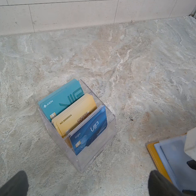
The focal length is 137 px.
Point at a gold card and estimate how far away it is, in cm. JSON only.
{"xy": [76, 114], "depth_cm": 25.1}
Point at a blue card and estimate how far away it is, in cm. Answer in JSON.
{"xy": [89, 132], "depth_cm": 25.5}
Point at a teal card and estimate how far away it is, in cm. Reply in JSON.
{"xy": [61, 102], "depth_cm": 25.3}
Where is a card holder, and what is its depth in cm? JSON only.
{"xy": [151, 150], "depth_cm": 27.4}
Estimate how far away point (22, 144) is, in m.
0.266
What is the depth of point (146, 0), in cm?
58.2
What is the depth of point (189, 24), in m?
0.635
